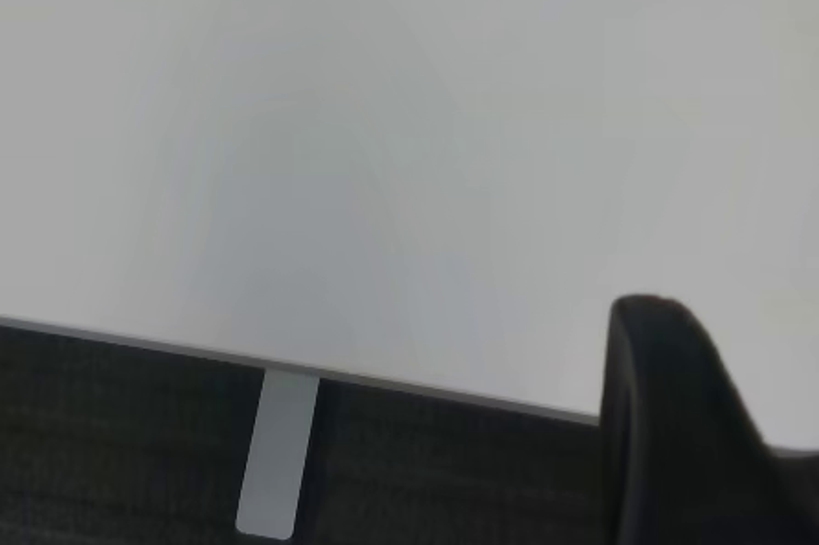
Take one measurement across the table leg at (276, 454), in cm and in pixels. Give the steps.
Physical size ≈ 6.6 cm
Endpoints: (250, 450), (304, 459)
Apparent size = √((304 − 250)² + (459 − 450)²) = 55 px
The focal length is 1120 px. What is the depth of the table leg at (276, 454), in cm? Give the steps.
Distance = focal length × physical size / apparent size = 1120 × 6.6 / 55 = 134.4 cm
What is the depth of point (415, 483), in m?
1.365
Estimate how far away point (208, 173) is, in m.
0.514
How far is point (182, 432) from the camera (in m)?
1.394
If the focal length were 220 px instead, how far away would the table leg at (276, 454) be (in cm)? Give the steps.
Distance = focal length × physical size / apparent size = 220 × 6.6 / 55 = 26.4 cm
